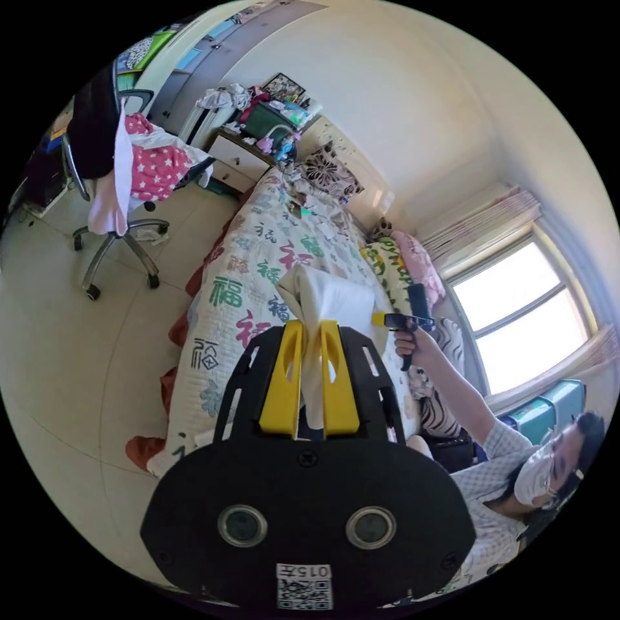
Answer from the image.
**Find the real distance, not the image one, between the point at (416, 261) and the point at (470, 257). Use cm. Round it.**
approximately 70 centimeters

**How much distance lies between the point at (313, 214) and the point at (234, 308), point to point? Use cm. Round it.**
approximately 99 centimeters

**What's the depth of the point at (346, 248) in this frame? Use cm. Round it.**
approximately 122 centimeters

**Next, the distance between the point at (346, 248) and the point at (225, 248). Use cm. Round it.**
approximately 95 centimeters

